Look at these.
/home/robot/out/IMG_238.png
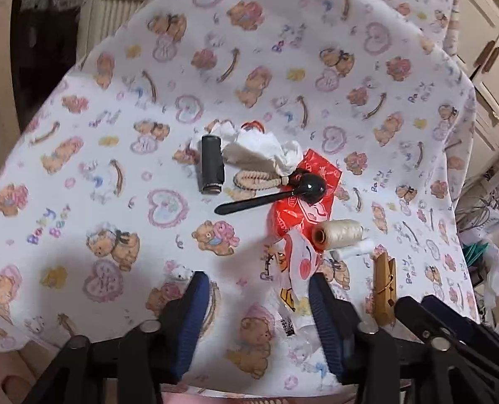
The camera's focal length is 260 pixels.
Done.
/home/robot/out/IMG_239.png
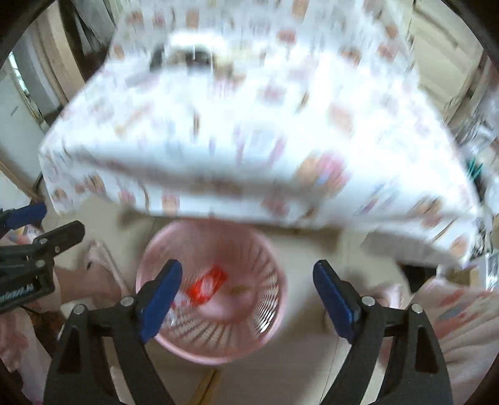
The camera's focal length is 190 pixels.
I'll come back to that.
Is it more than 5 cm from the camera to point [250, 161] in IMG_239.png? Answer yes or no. yes
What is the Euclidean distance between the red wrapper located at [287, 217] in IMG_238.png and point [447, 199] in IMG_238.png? about 29.8 cm
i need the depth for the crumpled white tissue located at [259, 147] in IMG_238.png about 22.7 cm
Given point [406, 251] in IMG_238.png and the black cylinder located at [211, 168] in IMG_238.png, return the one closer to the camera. the black cylinder located at [211, 168] in IMG_238.png
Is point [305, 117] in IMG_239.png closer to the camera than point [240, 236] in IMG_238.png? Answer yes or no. yes
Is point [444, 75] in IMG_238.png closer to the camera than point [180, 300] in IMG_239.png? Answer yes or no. yes
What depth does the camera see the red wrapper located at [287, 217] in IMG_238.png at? about 21.1 cm
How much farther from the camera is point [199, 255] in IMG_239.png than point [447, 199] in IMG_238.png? 10.1 cm
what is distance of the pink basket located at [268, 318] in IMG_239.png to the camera about 27.2 cm
